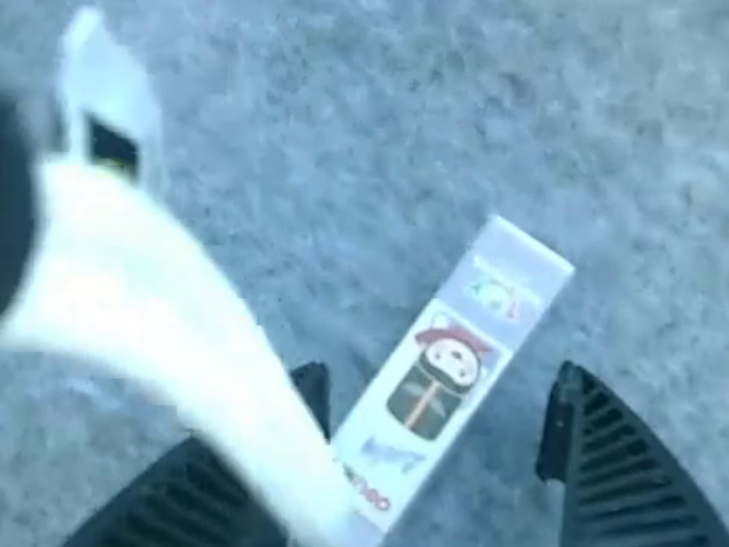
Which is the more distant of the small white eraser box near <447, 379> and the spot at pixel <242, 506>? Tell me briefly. The small white eraser box near <447, 379> lies farther out.
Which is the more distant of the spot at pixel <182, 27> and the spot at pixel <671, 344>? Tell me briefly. The spot at pixel <182, 27> lies farther out.
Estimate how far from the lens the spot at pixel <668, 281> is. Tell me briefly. 138 mm from the camera.
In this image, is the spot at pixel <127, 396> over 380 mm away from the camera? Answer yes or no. No.
